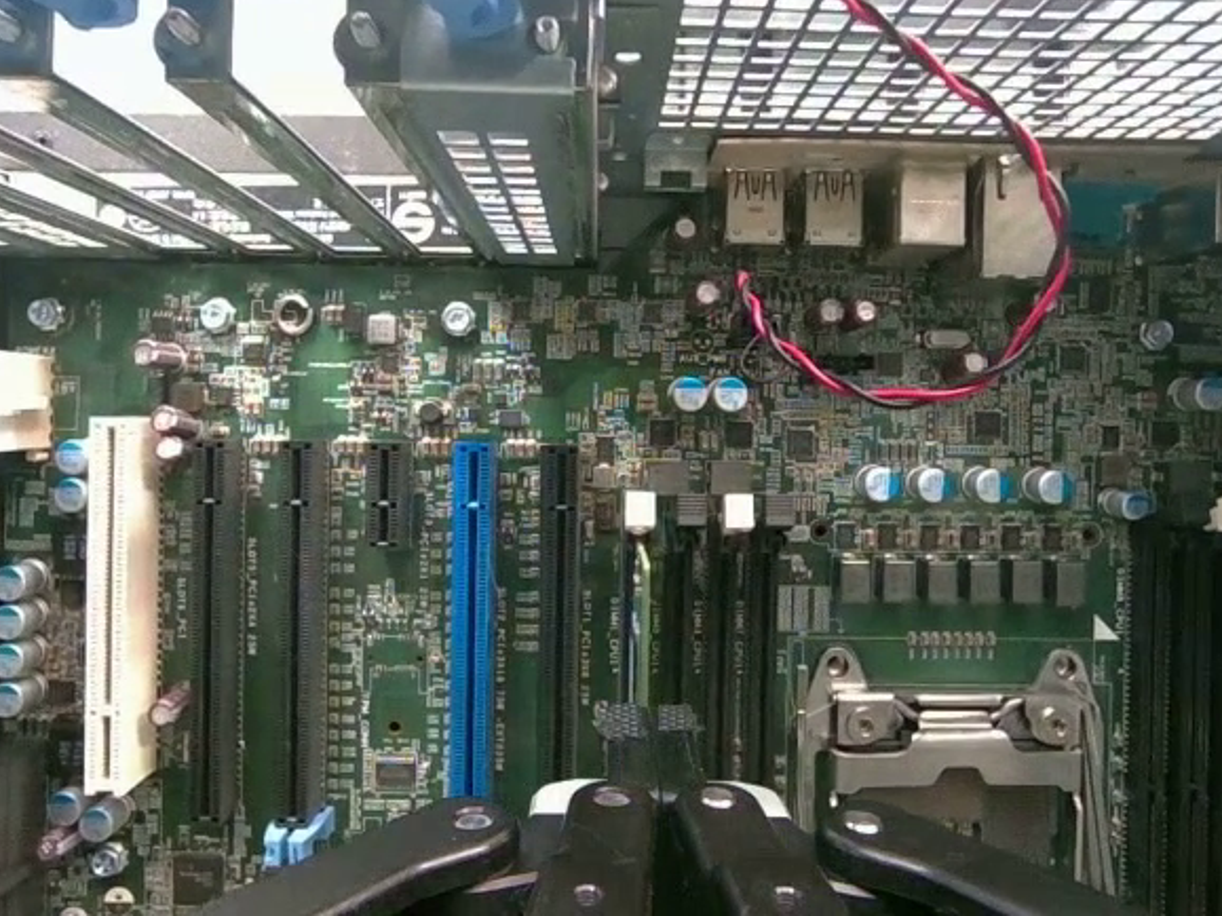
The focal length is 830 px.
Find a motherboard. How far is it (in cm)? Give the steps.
Pixel: (473, 509)
Edge pixels: (56, 582), (1130, 556)
Apparent span = sqrt((1130 - 56)^2 + (582 - 556)^2) = 1074 px
Physical span ≈ 26.3 cm
Distance = focal length * physical span / apparent span = 830 * 26.3 / 1074 = 20.3 cm
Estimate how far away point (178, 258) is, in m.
0.20
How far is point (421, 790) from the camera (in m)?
0.20
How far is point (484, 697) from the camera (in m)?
0.20
